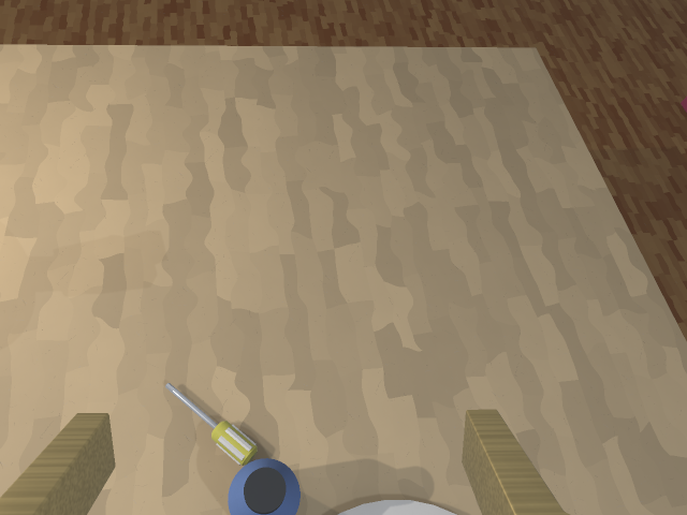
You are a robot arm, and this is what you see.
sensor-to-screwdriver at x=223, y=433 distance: 49.2 centimeters.
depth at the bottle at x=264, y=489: 37.4 centimeters.
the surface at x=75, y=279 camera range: 57.3 centimeters.
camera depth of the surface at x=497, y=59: 86.9 centimeters.
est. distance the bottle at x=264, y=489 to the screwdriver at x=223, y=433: 13.1 centimeters.
